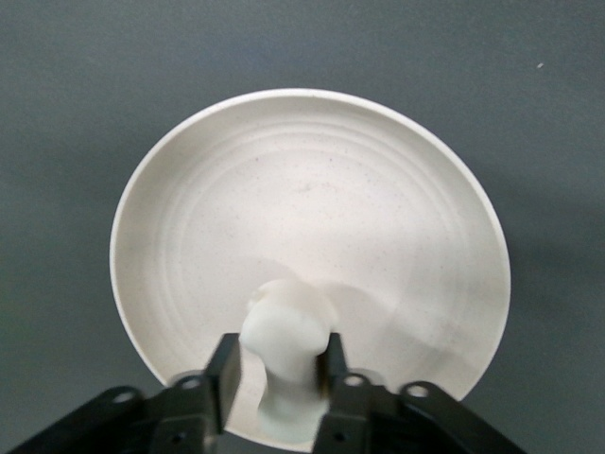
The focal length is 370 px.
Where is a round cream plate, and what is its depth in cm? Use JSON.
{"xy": [312, 189], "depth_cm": 18.9}
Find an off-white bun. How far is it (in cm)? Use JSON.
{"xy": [284, 331], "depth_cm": 14.1}
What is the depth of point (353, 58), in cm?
16.9
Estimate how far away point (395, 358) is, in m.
0.208
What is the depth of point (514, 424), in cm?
22.0
